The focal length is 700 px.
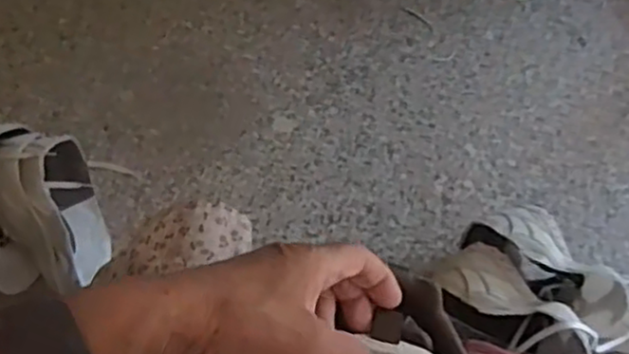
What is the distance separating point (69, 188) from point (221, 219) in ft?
1.855

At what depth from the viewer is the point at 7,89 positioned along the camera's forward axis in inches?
41.81

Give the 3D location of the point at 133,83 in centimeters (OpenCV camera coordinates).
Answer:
(-29.9, -15.3, 110.8)

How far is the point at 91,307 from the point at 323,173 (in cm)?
77.0

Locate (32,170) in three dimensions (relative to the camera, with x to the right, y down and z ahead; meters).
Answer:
(-0.351, -0.007, 0.823)

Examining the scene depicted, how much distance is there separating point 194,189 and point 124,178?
0.341 feet

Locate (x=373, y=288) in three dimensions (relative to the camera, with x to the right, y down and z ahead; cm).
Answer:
(3.1, 6.3, 41.8)

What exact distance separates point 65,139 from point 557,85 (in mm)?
813

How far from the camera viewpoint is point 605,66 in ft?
4.239

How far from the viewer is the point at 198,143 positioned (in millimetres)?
1058

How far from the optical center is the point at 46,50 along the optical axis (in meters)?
1.125

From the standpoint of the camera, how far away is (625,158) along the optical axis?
3.805 feet

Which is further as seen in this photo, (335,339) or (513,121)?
(513,121)

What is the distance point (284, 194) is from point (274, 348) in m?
0.705

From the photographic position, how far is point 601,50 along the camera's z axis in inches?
51.74

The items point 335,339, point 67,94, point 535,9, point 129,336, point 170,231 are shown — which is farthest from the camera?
point 535,9

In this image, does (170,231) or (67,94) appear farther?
(67,94)

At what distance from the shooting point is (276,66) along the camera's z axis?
1.173m

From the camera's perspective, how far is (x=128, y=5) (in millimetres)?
1217

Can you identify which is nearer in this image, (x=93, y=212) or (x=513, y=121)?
(x=93, y=212)

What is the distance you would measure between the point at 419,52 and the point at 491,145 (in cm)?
21.3

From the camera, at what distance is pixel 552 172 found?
1124mm

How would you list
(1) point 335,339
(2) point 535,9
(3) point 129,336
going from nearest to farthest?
(3) point 129,336
(1) point 335,339
(2) point 535,9
